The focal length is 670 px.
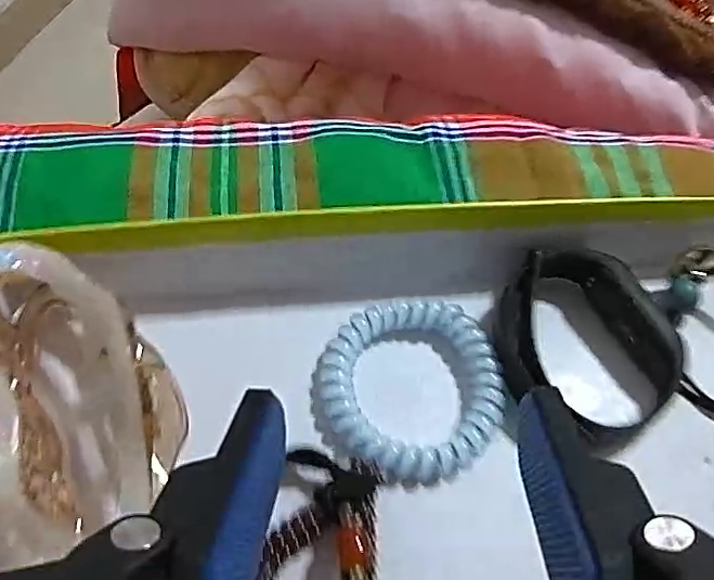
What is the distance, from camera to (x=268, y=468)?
0.107 meters

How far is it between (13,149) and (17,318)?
0.322 feet

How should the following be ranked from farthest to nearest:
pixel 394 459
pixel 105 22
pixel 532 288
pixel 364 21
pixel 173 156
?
1. pixel 105 22
2. pixel 364 21
3. pixel 173 156
4. pixel 532 288
5. pixel 394 459

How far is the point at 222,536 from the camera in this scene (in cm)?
8.5

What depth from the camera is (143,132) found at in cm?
23.2

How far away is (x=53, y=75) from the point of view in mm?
985

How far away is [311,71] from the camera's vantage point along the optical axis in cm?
37.6

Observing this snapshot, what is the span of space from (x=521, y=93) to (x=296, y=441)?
0.831 ft

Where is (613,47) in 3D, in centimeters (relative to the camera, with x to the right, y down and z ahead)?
(14.7, -13.8, 34.5)

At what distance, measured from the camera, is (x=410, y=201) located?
22.9 centimetres

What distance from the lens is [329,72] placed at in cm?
37.4

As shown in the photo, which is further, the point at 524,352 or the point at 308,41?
the point at 308,41

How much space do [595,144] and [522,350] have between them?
11.2cm

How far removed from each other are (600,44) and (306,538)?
31.1 cm

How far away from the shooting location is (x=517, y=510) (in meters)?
0.175

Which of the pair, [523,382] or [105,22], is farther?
[105,22]

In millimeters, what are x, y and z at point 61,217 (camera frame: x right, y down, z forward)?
(-101, -23, 210)

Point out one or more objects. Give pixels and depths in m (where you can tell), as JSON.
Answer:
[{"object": "teal bead", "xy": [684, 293], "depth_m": 0.207}, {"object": "tray", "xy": [409, 218], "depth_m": 0.192}, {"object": "pale blue coil hair tie", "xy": [409, 395]}, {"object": "bead bracelet", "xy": [313, 563]}, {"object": "black wristband", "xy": [587, 346], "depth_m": 0.204}, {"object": "pink quilt", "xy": [409, 21], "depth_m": 0.335}]
